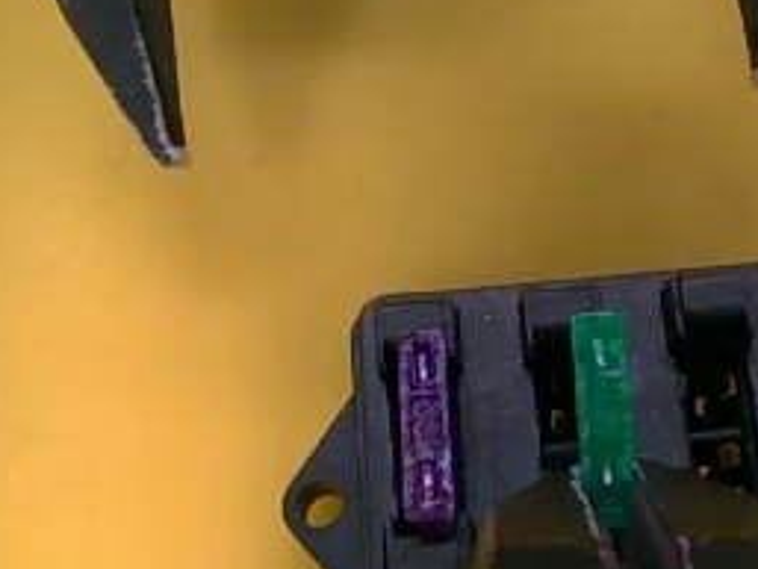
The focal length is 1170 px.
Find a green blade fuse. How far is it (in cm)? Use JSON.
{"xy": [600, 396], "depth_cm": 10.8}
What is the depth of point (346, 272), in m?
0.151
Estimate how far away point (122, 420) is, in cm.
14.6
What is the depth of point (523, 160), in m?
0.157
